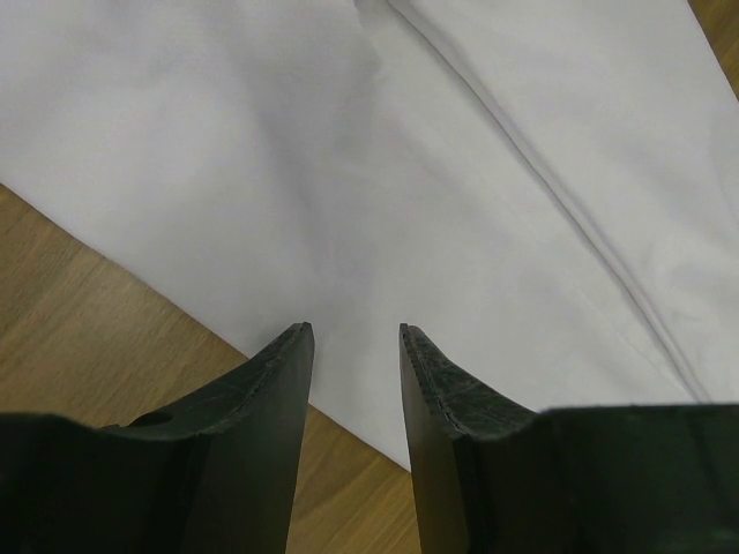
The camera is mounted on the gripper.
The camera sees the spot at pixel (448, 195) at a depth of 18.2 cm.
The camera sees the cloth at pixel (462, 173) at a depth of 18.1 cm.
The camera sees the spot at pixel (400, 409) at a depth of 20.2 cm.
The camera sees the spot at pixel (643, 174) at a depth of 20.5 cm.
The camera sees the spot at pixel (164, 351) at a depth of 16.8 cm.
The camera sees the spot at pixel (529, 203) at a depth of 19.3 cm.
